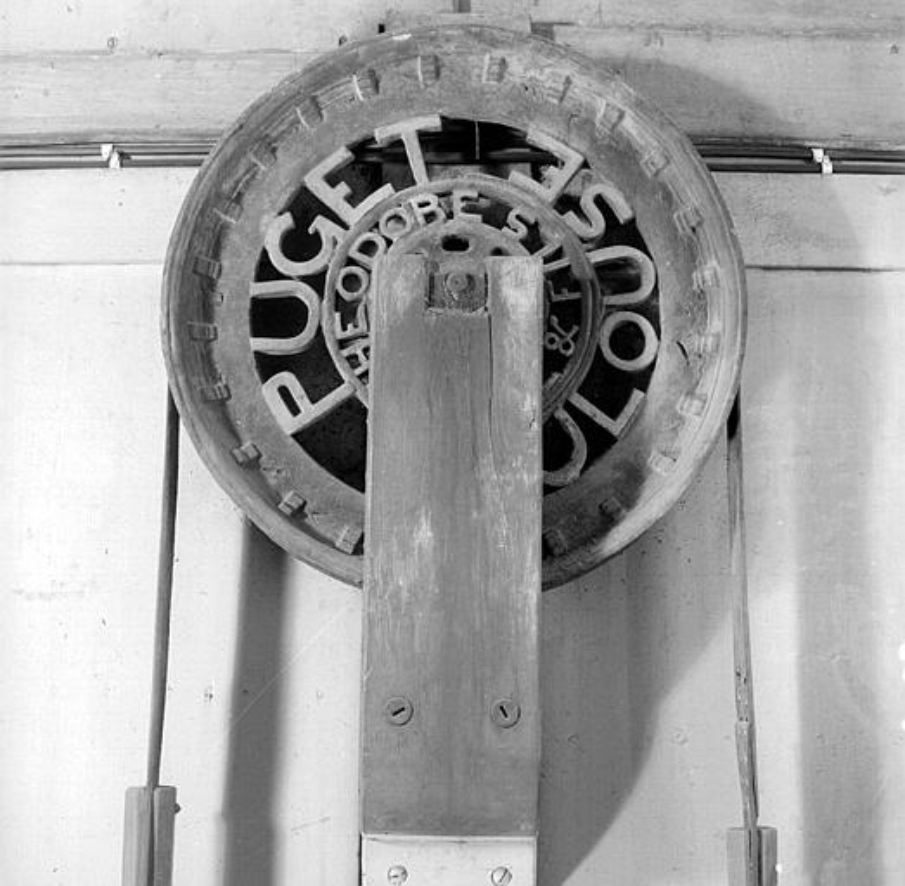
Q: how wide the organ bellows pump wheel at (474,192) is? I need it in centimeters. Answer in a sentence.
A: Edge to edge, the organ bellows pump wheel at (474,192) spans 36.1 centimeters.
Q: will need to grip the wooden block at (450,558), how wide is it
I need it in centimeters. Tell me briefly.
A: For the wooden block at (450,558), the width is 9.9 centimeters.
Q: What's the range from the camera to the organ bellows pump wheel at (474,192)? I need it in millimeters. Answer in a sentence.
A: Measured from the camera, the organ bellows pump wheel at (474,192) is 1328 millimeters away.
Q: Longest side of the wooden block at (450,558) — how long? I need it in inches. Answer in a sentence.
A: The span of the wooden block at (450,558) along its longest direction is 13.0 inches.
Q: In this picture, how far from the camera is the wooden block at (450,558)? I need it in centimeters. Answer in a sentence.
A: The distance between the lens and the wooden block at (450,558) is 120.9 centimeters.
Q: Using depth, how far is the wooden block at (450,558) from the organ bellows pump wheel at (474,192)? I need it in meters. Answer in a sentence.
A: The real-world distance between the wooden block at (450,558) and the organ bellows pump wheel at (474,192) is approximately 0.255 meters.
